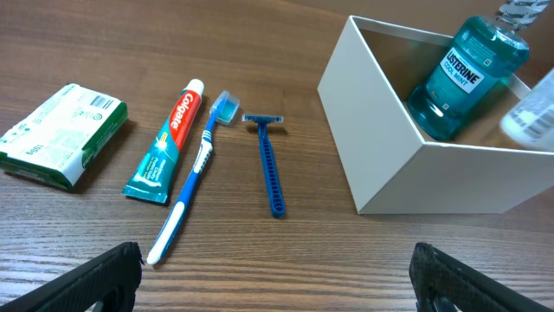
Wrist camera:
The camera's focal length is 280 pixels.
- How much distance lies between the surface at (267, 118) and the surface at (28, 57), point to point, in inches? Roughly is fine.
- ~10 in
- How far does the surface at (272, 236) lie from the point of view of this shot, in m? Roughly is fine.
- ~0.23 m
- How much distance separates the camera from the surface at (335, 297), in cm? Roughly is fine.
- ~21 cm
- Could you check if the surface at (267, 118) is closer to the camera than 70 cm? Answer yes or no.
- yes
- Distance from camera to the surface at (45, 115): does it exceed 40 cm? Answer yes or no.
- no
